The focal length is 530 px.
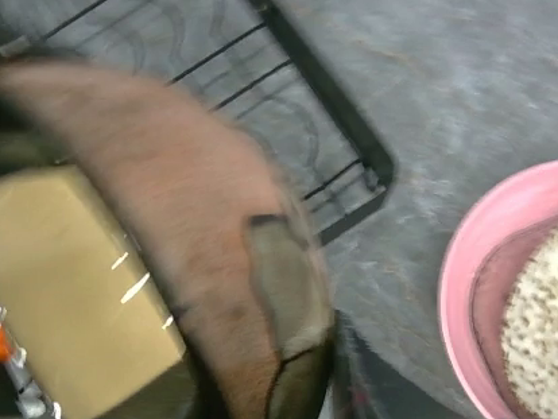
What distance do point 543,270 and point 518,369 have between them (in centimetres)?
6.6

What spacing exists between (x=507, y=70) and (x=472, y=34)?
3.9cm

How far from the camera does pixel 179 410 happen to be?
79 mm

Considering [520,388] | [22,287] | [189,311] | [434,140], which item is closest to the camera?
[189,311]

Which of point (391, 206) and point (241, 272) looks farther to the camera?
point (391, 206)

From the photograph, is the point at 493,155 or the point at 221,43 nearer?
the point at 493,155

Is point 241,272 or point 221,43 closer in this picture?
point 241,272

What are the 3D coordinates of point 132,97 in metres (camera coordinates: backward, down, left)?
(-0.108, -0.022, 0.029)

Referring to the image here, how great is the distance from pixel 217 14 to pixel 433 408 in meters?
0.384

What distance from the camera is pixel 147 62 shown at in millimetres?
408

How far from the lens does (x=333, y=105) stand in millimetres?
371

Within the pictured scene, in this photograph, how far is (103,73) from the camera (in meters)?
0.117

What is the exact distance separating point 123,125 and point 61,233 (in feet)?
0.249

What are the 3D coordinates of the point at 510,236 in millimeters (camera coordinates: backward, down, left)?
(-344, 18, -153)

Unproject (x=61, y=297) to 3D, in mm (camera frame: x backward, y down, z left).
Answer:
(-171, 29, 71)

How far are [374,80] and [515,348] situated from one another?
0.216m

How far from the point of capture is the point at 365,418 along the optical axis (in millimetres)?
74

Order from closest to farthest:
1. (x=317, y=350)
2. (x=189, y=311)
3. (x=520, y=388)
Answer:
(x=189, y=311), (x=317, y=350), (x=520, y=388)

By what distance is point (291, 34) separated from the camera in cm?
36.9

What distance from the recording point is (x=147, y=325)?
17.3 cm

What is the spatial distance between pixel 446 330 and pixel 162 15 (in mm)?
311

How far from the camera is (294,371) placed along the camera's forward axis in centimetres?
10.3

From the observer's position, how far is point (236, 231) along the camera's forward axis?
0.101 m
